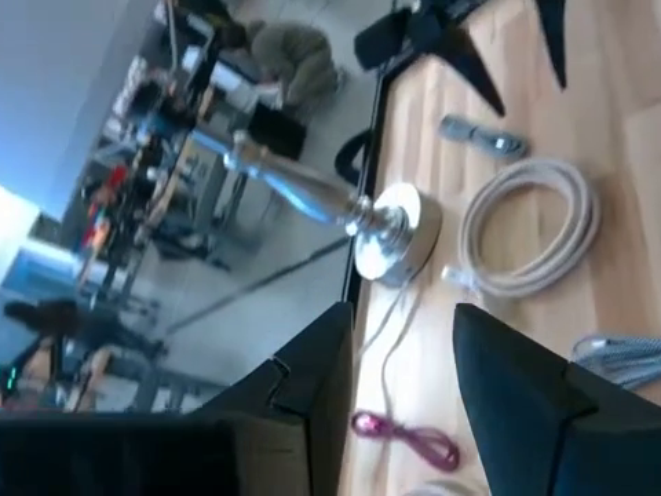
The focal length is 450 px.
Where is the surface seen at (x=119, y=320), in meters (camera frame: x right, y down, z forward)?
(-1.909, 0.656, 4.151)

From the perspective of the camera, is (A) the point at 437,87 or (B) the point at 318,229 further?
(B) the point at 318,229

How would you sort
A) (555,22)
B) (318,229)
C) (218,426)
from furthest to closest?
(318,229) → (555,22) → (218,426)

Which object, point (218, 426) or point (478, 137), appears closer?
point (218, 426)

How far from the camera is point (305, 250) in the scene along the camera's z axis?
3.323 m

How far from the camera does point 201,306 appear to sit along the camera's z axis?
441.1 cm

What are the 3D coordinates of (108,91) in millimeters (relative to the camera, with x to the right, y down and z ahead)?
(-151, -106, 313)

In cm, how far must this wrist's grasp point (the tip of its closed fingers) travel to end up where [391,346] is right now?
42.4

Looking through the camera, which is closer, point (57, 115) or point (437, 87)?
point (57, 115)

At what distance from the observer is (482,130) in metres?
0.539

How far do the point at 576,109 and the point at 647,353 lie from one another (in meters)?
0.259

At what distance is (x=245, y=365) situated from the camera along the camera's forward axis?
3.284 meters

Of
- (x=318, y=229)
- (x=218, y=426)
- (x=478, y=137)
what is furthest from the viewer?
(x=318, y=229)

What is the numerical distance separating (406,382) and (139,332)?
418.3 cm

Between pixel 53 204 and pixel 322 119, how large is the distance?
399.6 centimetres

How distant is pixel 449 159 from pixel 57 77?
0.429 metres

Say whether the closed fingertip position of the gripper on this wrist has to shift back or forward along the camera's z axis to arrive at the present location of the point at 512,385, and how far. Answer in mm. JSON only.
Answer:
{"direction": "back", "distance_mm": 39}

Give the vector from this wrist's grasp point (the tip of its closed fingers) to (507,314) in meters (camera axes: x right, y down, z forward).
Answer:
(0.146, 0.042, 0.293)

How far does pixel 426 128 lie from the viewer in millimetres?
658

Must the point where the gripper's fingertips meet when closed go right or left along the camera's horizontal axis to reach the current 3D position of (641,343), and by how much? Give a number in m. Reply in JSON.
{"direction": "right", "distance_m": 0.192}

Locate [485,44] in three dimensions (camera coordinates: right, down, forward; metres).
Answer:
(0.221, -0.290, 0.621)

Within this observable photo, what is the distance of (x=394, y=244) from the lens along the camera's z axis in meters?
0.539

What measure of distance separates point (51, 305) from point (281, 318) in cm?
230.6

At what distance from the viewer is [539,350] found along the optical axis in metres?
0.076

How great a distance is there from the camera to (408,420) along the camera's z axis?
449 millimetres

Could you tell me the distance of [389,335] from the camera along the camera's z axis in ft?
1.733

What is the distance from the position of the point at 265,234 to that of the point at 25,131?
150.67 inches
